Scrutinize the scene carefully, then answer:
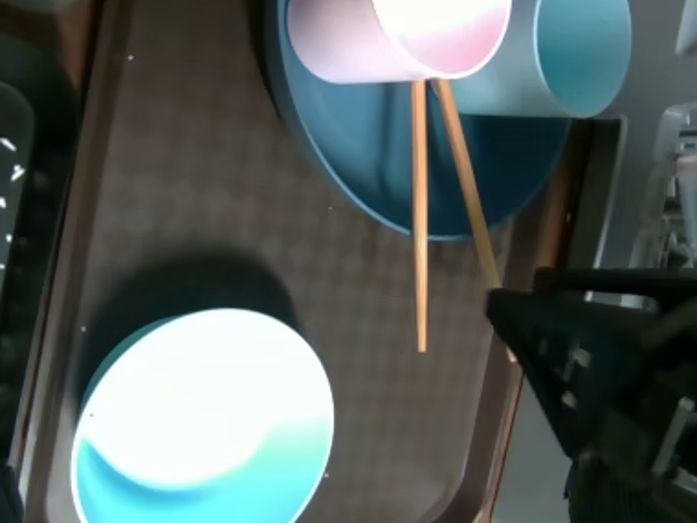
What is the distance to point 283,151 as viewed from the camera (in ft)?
0.999

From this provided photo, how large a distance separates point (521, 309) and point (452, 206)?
3.79 inches

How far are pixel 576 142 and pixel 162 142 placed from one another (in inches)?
12.05

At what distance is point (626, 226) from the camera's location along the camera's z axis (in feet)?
1.340

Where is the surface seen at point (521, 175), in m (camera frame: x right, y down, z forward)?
(0.098, -0.049, 0.352)

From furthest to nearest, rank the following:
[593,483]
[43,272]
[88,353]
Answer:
1. [88,353]
2. [43,272]
3. [593,483]

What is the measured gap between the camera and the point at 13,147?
0.231m

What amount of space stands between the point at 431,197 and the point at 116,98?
17.9 centimetres

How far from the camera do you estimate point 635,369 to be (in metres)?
0.214

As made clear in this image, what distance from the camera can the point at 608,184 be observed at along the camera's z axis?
0.424m

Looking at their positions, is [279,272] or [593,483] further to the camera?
[279,272]

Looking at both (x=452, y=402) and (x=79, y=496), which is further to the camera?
(x=452, y=402)

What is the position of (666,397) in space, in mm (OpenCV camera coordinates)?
(103, 45, 204)

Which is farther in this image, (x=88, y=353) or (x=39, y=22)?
(x=88, y=353)

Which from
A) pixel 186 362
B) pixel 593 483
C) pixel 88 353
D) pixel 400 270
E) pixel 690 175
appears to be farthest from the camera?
pixel 400 270

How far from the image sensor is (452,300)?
38.8cm

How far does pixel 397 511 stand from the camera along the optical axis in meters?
0.381

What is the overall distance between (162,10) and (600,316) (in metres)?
0.223

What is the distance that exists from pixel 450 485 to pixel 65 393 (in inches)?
10.46

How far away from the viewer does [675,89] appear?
1.320ft

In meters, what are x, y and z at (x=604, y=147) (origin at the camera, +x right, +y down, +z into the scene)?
(0.176, -0.079, 0.434)

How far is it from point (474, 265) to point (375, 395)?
10.8 cm

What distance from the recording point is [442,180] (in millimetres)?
358
